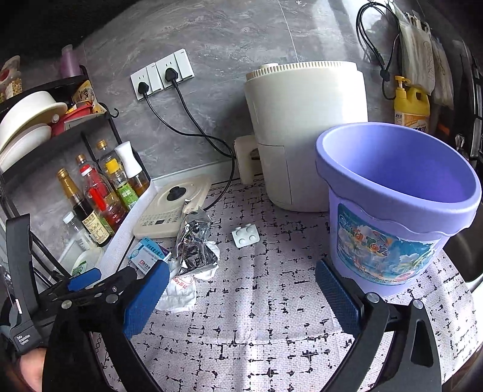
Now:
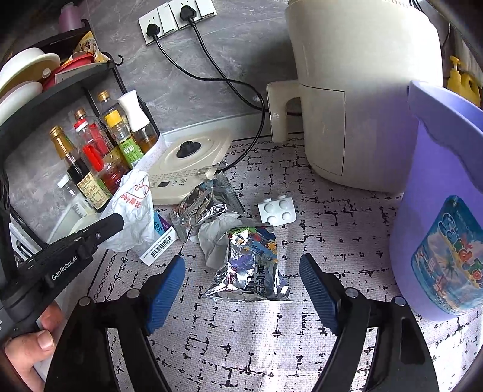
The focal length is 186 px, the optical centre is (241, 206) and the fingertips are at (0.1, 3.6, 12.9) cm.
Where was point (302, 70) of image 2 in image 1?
[257, 131]
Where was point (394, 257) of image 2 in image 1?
[332, 255]
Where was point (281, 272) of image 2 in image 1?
[251, 275]
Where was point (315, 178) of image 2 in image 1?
[275, 209]
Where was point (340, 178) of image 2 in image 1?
[291, 206]
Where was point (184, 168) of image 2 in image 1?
[174, 209]
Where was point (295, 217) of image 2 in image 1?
[258, 238]
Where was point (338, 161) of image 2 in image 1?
[288, 195]
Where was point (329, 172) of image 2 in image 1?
[283, 203]
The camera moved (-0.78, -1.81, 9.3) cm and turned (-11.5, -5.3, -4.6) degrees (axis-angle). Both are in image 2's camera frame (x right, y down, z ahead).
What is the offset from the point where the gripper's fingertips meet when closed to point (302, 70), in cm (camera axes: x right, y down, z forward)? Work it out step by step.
In image 1: (257, 131)
Lens distortion: too large to triangulate
Estimated depth ≈ 16.3 cm
Right of the camera ≈ 7.1 cm
Down from the camera ≈ -15.7 cm
From the fingertips = (right, down, depth) - fingertips = (7.1, -15.7, 16.3) - (0.1, 3.6, 12.9) = (7.0, -19.3, 3.4) cm
Would closing now pinch that exact spot? no
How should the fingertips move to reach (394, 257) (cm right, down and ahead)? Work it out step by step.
In image 1: (332, 255)
Lens distortion: too large to triangulate
Estimated depth ≈ 12.7 cm
Right of the camera ≈ 14.6 cm
Down from the camera ≈ 4.9 cm
From the fingertips = (right, down, depth) - fingertips = (14.6, 4.9, 12.7) - (0.1, 3.6, 12.9) = (14.5, 1.3, -0.2) cm
Would closing now pinch that exact spot? no
